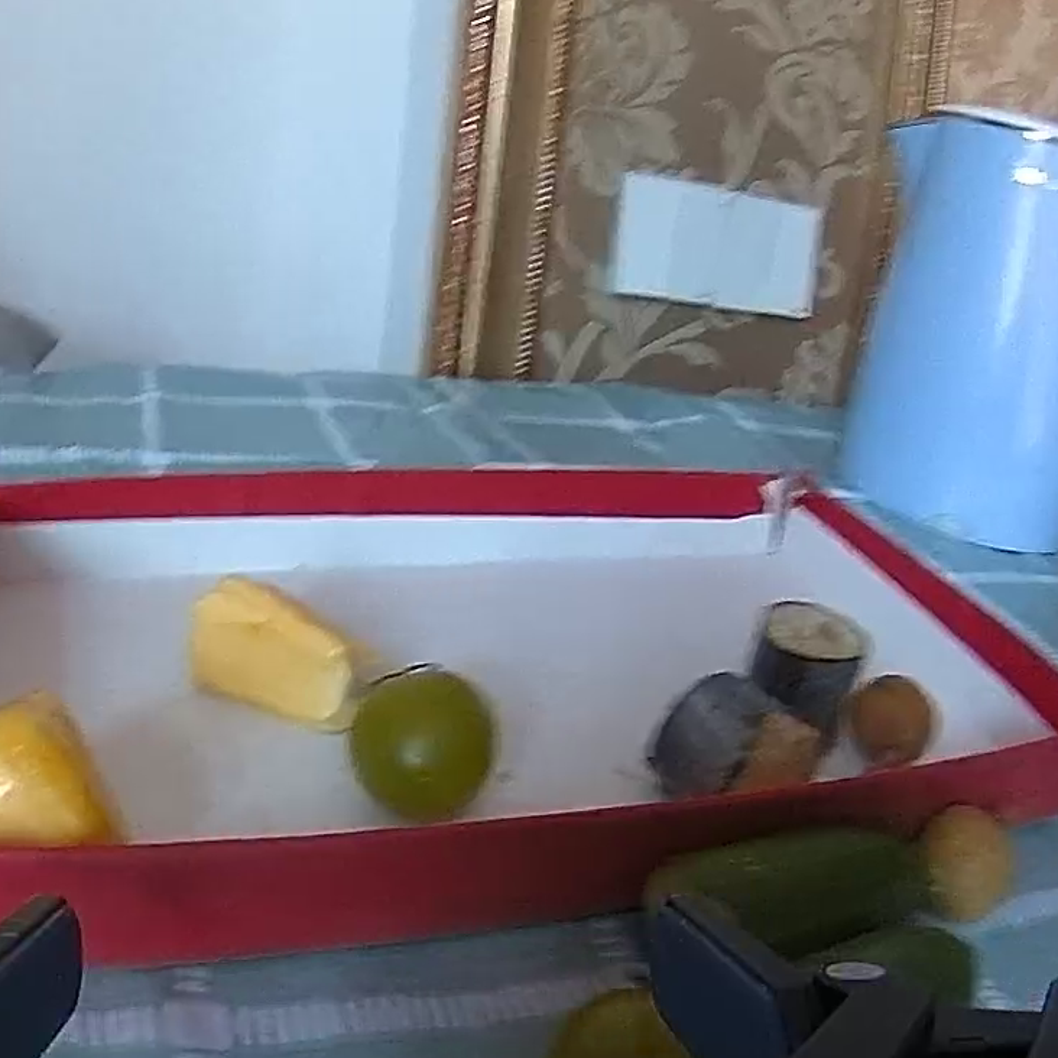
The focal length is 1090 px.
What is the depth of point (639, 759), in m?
0.290
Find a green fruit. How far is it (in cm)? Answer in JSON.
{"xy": [424, 730], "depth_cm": 24.2}
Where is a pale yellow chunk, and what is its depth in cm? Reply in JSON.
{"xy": [22, 776], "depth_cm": 19.3}
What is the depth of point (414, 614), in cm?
34.9
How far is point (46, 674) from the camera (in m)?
0.295
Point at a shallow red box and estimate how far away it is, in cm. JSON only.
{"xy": [552, 587], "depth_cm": 37.8}
